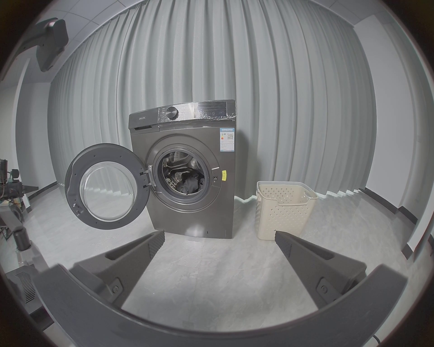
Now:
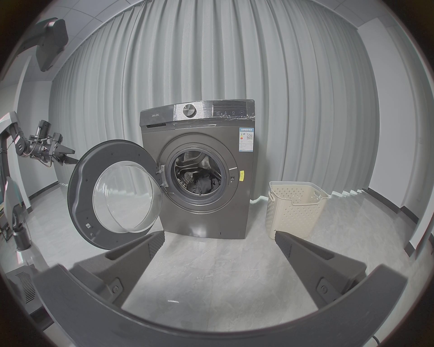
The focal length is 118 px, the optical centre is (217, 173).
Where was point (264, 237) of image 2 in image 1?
[252, 237]
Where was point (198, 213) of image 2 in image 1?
[184, 212]
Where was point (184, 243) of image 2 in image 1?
[173, 241]
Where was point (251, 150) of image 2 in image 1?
[232, 149]
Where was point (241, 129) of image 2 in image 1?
[221, 129]
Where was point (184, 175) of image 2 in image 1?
[174, 175]
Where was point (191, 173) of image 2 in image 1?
[181, 173]
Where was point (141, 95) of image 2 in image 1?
[134, 98]
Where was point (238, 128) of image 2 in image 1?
[218, 129]
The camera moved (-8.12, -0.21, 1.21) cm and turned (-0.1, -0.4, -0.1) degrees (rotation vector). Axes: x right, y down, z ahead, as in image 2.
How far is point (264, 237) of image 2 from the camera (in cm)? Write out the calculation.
Match in image 1: (252, 237)
Lens distortion: too large to triangulate
Estimated depth: about 73.7 cm
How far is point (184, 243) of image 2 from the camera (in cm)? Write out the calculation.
Match in image 1: (173, 241)
Lens distortion: too large to triangulate
Estimated depth: about 71.2 cm
